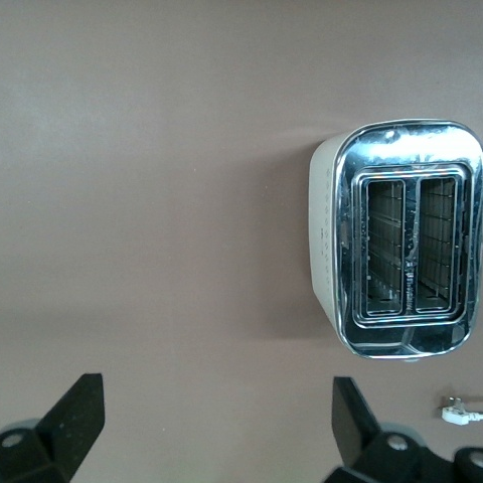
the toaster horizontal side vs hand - Right
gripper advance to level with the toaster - 24.3 centimetres
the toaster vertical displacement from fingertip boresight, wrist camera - Up by 3.2 centimetres
